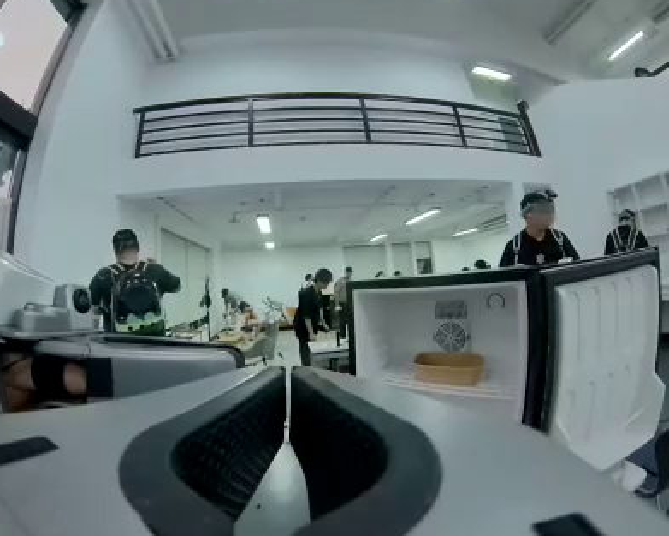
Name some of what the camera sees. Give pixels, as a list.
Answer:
- fridge door (603, 360)
- container (447, 367)

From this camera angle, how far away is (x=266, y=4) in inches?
91.45

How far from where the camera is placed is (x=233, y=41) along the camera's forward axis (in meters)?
2.809

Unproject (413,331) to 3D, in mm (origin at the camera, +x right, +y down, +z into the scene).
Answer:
(241, 193, 790)

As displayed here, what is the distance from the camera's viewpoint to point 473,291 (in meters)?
0.688

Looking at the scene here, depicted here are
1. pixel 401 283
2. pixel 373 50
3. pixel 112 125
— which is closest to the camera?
pixel 401 283

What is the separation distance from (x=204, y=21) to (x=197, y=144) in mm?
1853

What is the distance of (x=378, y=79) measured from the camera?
3219 millimetres

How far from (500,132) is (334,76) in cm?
275.5

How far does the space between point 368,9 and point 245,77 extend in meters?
1.998

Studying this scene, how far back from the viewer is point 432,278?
1.815 ft

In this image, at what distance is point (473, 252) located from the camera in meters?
5.392

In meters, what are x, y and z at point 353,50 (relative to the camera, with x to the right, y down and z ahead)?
(0.409, -3.243, 3.190)

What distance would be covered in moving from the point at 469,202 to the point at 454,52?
260.3 cm

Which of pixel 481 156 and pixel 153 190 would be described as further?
pixel 481 156

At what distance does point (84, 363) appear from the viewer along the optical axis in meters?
0.078

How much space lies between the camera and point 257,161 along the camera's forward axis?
9.094ft

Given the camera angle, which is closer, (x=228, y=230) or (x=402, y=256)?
(x=228, y=230)
